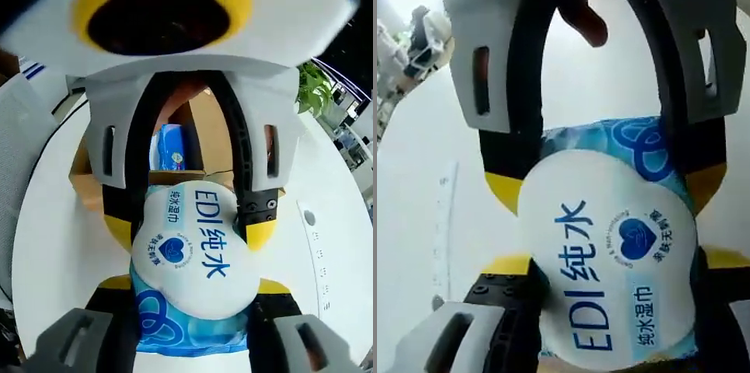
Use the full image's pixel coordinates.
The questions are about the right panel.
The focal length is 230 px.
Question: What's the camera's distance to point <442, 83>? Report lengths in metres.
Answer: 0.564 metres.

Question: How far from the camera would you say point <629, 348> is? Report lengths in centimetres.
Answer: 7.9 centimetres.

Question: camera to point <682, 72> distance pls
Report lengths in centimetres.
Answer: 5.8 centimetres.

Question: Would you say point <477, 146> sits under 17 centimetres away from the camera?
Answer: No.

